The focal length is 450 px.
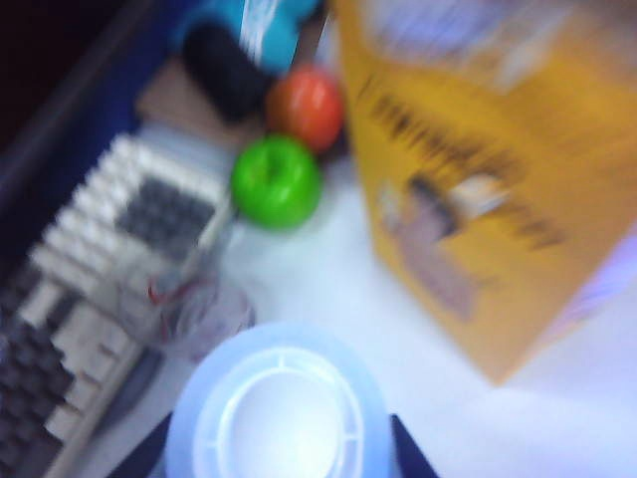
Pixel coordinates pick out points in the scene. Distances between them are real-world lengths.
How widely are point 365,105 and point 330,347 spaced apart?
0.411ft

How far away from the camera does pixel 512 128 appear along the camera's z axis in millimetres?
134

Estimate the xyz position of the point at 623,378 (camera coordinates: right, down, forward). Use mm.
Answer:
(214, 100, 327)

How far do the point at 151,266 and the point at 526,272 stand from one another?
311 millimetres

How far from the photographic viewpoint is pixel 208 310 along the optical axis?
0.337m

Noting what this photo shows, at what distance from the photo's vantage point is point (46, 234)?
1.403 feet

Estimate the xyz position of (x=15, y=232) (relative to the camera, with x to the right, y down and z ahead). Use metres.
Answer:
(-0.290, -0.007, 0.423)

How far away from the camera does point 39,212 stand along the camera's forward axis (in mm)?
435

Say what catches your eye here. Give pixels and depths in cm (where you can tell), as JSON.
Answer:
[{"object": "tape", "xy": [278, 409]}, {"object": "bag", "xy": [489, 170], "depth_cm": 15.7}]

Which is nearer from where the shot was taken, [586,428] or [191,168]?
[586,428]

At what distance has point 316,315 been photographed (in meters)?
0.390

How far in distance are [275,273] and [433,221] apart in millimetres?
215

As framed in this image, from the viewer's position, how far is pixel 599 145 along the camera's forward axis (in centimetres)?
11.2

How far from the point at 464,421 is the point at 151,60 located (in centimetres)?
47.5

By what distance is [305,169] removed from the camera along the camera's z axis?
38.7 cm

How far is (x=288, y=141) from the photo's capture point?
0.392m

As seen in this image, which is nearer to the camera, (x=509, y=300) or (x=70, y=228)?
(x=509, y=300)

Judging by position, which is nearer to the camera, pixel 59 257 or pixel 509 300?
pixel 509 300
